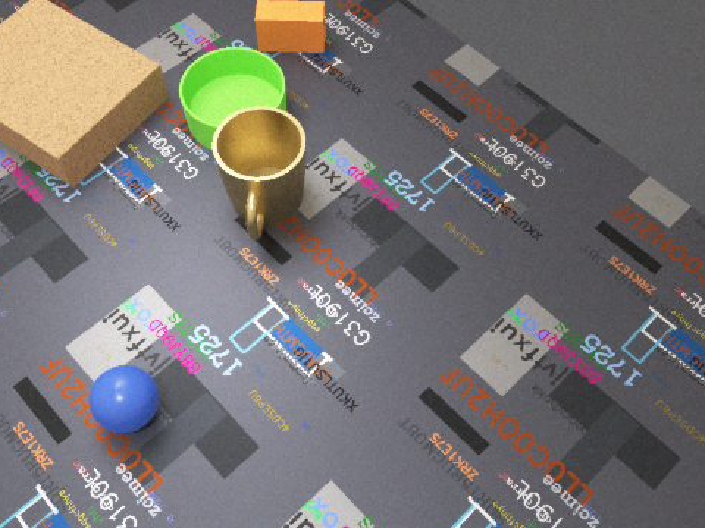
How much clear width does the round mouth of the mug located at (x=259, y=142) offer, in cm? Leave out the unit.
7.8
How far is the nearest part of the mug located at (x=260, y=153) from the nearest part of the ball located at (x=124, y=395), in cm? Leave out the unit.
15.3
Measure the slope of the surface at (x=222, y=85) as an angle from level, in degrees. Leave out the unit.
1
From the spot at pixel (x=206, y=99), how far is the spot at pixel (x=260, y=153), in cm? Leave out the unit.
10.8
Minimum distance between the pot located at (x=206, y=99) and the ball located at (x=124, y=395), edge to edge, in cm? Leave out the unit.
25.5
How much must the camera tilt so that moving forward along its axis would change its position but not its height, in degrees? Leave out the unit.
61
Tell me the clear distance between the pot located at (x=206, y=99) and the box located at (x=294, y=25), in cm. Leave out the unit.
3.9
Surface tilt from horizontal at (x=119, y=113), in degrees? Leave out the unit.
89
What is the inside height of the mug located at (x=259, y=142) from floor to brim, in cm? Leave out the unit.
8.4
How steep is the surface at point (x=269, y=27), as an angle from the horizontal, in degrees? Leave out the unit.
89
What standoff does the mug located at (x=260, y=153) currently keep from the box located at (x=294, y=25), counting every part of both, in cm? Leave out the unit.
15.4
